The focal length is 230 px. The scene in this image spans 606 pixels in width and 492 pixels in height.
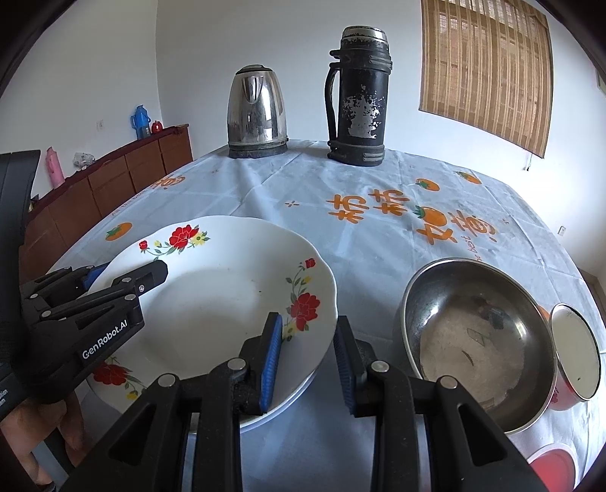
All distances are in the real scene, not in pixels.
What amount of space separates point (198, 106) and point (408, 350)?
249.1 cm

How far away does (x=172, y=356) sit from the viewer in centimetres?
13.2

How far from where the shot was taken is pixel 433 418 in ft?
0.182

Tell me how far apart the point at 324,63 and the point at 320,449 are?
75.42 inches

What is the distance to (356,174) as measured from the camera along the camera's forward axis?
1.380 ft

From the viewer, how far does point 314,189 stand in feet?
1.196

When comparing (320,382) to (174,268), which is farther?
(174,268)

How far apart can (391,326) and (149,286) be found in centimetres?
18.7

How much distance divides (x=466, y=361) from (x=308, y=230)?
214mm

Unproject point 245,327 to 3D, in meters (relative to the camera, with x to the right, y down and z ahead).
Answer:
(-0.041, 0.046, 0.152)

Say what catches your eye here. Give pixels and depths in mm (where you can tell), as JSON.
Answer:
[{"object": "steel bowl", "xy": [474, 340], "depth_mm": 128}, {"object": "red lid", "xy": [549, 461]}]

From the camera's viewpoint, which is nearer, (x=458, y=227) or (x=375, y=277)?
(x=375, y=277)

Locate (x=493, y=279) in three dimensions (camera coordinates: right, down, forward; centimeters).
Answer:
(14.0, 1.4, 13.1)

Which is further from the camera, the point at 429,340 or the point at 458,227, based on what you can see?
the point at 458,227

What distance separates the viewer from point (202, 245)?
18.6 centimetres

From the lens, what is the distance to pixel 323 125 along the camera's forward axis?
1.573 metres

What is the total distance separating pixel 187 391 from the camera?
0.211 feet

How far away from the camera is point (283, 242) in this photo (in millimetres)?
175
